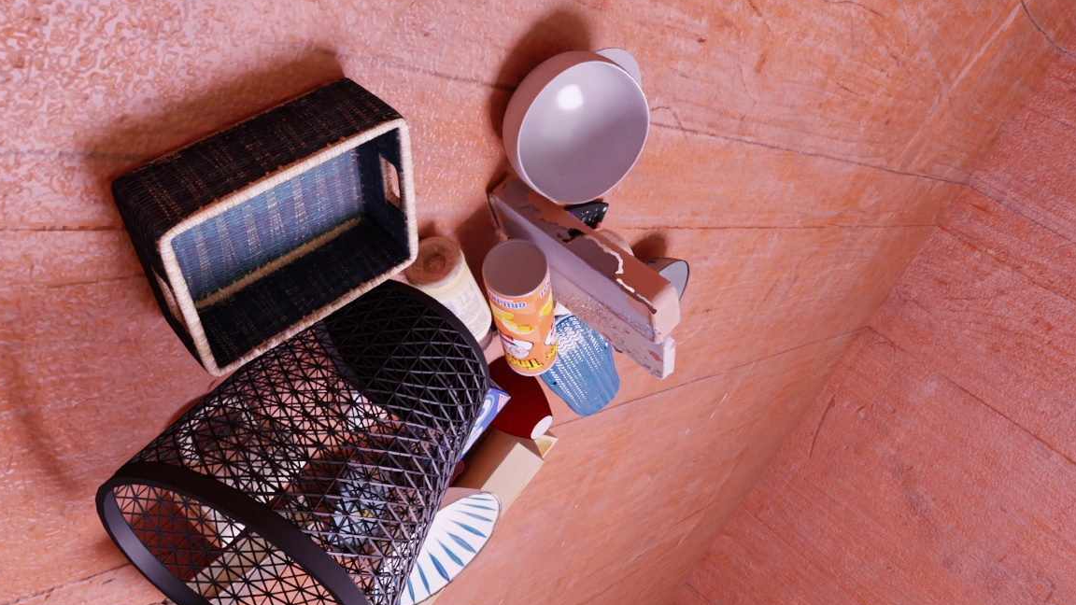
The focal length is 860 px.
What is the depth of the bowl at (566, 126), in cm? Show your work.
Endpoints: (575, 51), (575, 204)
Real size ≈ 13.9 cm
Apparent size = 204 - 51 = 153 px
Depth = focal length * real size / apparent size = 860 * 13.9 / 153 = 78.1 cm
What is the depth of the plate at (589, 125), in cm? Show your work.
Endpoints: (586, 52), (586, 202)
Real size ≈ 15.2 cm
Apparent size = 202 - 52 = 150 px
Depth = focal length * real size / apparent size = 860 * 15.2 / 150 = 87.1 cm
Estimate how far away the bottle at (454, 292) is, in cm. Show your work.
Endpoints: (413, 261), (494, 332)
Real size ≈ 10.5 cm
Apparent size = sqrt((494 - 413)^2 + (332 - 261)^2) = 108 px
Depth = focal length * real size / apparent size = 860 * 10.5 / 108 = 83.6 cm
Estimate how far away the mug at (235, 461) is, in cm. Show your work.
Endpoints: (161, 438), (304, 519)
Real size ≈ 14.1 cm
Apparent size = sqrt((304 - 161)^2 + (519 - 438)^2) = 164 px
Depth = focal length * real size / apparent size = 860 * 14.1 / 164 = 73.9 cm
